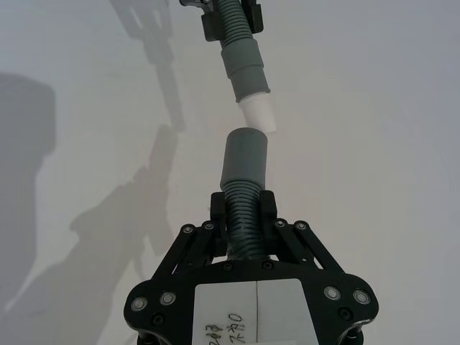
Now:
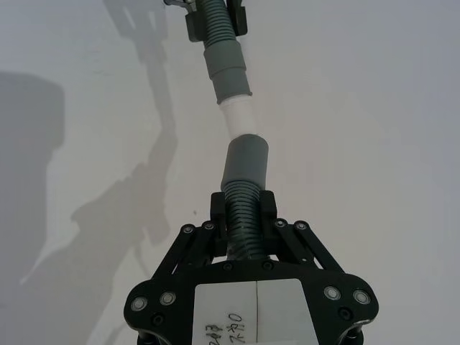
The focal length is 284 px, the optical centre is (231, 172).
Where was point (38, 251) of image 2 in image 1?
[65, 258]
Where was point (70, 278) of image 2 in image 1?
[97, 282]
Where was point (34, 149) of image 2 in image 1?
[55, 155]
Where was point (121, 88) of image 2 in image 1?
[133, 90]
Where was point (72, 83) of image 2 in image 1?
[86, 87]
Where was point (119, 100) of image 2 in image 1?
[132, 101]
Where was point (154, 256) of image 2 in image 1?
hidden
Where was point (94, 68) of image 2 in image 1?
[106, 70]
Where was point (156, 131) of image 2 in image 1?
[168, 132]
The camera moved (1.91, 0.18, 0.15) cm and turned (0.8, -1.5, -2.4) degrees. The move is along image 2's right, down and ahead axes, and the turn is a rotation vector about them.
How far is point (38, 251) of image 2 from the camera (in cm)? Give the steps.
In image 1: (65, 258)
Lens distortion: small
Without the rotation = (65, 258) rotated by (-0.8, 1.5, 2.4) degrees = (71, 254)
Disparity in x = 71 − 38 = 33 px
Pixels from centre = 71 − 231 = -160 px
Depth = (focal length × move right − pixels from centre × move ahead) / disparity = (284 × 1.91 − (-160) × 0.15) / 33 = (542.44 − (-24)) / 33 = 566.44 / 33 = 17.2 cm
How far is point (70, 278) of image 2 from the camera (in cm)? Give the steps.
In image 1: (97, 282)
Lens distortion: small
Without the rotation = (97, 282) rotated by (-0.8, 1.5, 2.4) degrees = (101, 280)
Disparity in x = 101 − 70 = 31 px
Pixels from centre = 101 − 231 = -130 px
Depth = (focal length × move right − pixels from centre × move ahead) / disparity = (284 × 1.91 − (-130) × 0.15) / 31 = (542.44 − (-19.5)) / 31 = 561.94 / 31 = 18.1 cm
